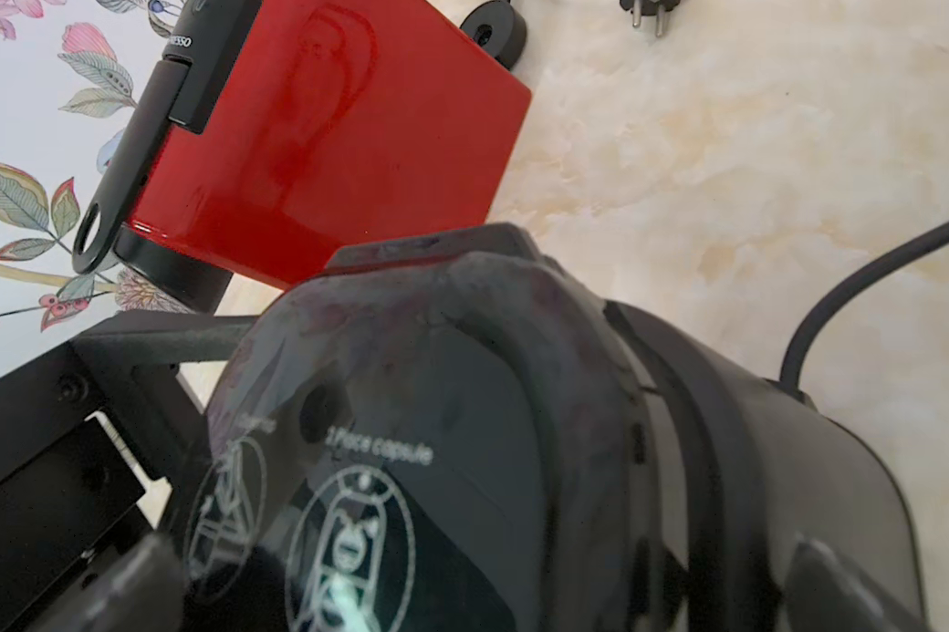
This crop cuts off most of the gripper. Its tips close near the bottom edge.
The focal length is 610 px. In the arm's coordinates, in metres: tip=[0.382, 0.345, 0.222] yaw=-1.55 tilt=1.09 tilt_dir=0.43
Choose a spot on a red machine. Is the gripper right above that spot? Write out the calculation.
Red machine: pixel (323, 128)
Spot straight below the gripper: (486, 582)
Gap right in the image: about -0.177 m
Gap up in the image: about 0.208 m
Image right, in the arm's axes = (cos(yaw), sin(yaw)) = (cos(-1.55), sin(-1.55)) = (0.021, -1.000)
Image up, in the arm's axes = (-sin(yaw), cos(yaw)) = (1.000, 0.021)
Move = gap right * image right + gap up * image up = -0.177 * (0.021, -1.000) + 0.208 * (1.000, 0.021) = (0.204, 0.181) m
New position = tip + move = (0.382, 0.345) + (0.204, 0.181) = (0.586, 0.526) m
Distance to move = sqrt(0.204^2 + 0.181^2) = 0.273 m
Lined up (within 0.02 m)? 0.273 >= 0.02, so no
